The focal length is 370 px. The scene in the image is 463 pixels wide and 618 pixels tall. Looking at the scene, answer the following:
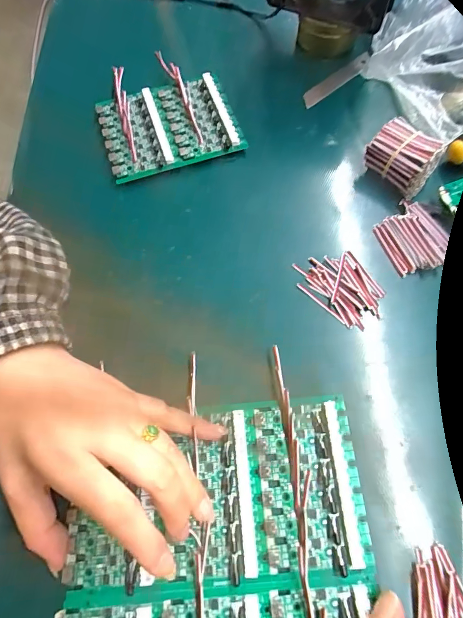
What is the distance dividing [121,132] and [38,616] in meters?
0.378

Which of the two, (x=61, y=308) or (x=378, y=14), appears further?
(x=378, y=14)

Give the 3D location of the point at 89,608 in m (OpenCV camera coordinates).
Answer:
(-0.086, 0.180, 0.222)

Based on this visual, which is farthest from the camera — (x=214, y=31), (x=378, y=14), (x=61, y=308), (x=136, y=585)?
(x=214, y=31)

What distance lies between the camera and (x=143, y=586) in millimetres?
224

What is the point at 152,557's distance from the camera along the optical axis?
0.193 m

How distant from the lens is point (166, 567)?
19.7 centimetres

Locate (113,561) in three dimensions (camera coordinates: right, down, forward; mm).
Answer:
(-74, 157, 230)

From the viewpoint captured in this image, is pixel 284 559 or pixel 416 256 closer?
pixel 284 559

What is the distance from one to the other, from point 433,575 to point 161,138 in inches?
15.43

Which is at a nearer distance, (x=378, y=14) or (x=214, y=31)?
(x=378, y=14)

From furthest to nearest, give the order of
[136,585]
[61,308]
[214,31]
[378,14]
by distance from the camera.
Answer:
[214,31]
[378,14]
[61,308]
[136,585]

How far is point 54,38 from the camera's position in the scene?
22.39 inches

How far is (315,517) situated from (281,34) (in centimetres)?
47.1

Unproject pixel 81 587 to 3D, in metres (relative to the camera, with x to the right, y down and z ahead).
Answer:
(-0.092, 0.170, 0.226)

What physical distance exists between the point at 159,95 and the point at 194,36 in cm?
16.9

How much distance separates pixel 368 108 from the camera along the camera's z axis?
1.232 ft

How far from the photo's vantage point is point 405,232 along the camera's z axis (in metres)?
0.300

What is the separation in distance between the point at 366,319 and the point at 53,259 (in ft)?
0.785

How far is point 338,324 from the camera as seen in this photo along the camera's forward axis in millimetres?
283

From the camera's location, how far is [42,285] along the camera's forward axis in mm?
257

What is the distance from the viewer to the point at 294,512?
23.4 cm
